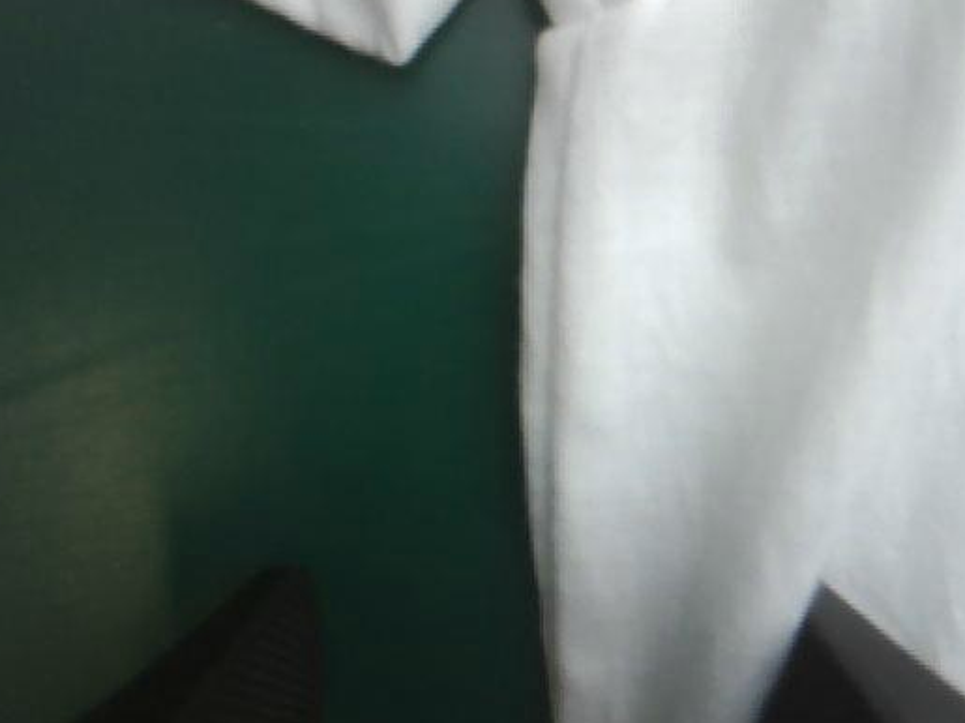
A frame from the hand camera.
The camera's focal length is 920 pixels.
the cloth at [832, 255] gripper-relative location - right 3.6 centimetres, up 4.6 centimetres, forward 1.3 centimetres
measured fingertip distance to the sleeve - 7.8 centimetres
